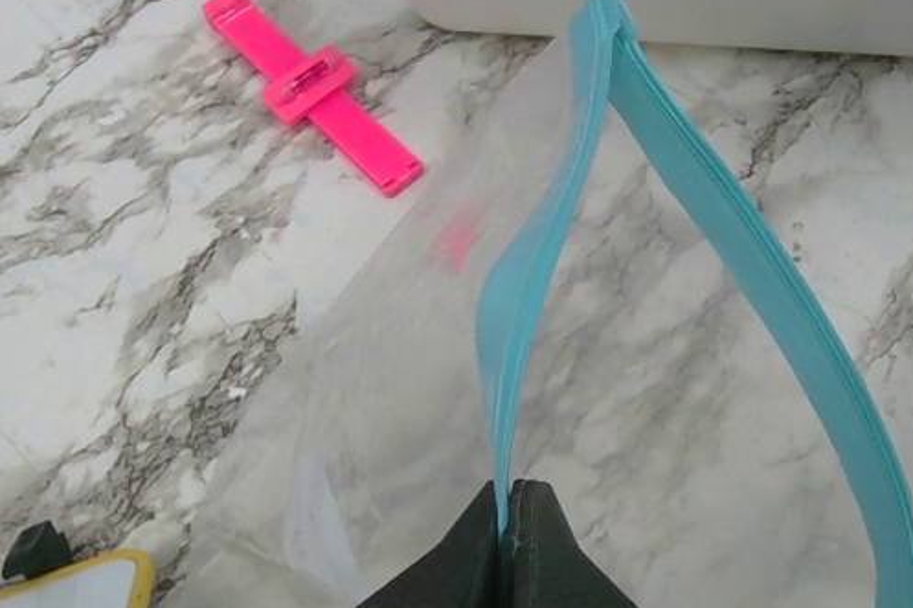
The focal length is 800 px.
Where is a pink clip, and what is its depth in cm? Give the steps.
Pixel: (307, 78)
Edges: (283, 119), (344, 57)
Apparent span = sqrt((344 - 283)^2 + (119 - 57)^2) = 87 px
True span: about 4.8 cm
Depth = focal length * true span / apparent span = 800 * 4.8 / 87 = 44.1 cm
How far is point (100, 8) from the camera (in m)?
0.452
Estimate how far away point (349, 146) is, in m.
0.419
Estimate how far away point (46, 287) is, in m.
0.396
